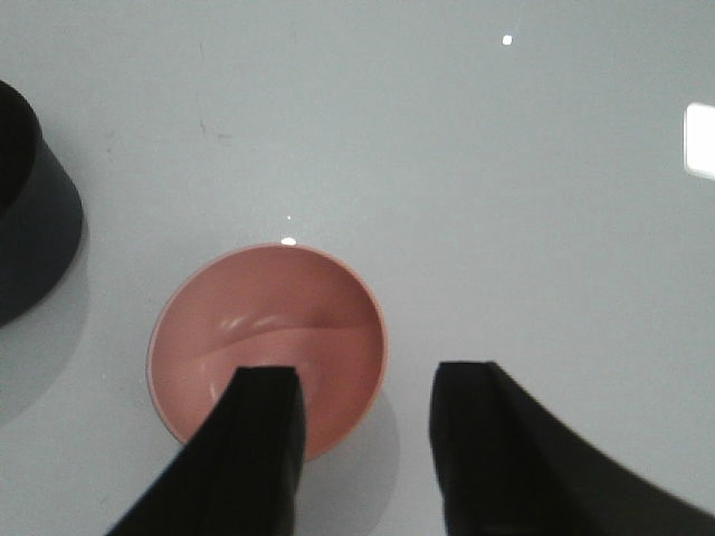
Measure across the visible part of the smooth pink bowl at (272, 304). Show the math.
Real size ≈ 13.2 cm
Opposite edges: (153, 332), (386, 363)
Size in pixels = √((386 − 153)² + (363 − 332)²) = 235 px
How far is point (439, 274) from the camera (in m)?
0.403
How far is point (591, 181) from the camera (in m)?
0.451
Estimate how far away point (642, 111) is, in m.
0.492
